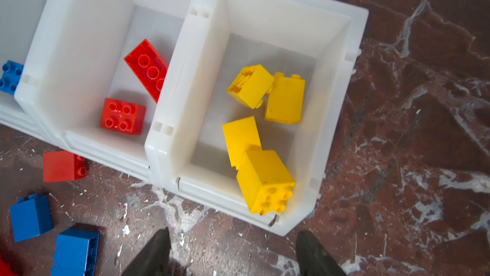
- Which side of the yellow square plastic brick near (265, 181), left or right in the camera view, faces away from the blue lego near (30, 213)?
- Right
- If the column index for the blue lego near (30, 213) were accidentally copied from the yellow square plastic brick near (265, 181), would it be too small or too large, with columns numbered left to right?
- Too large
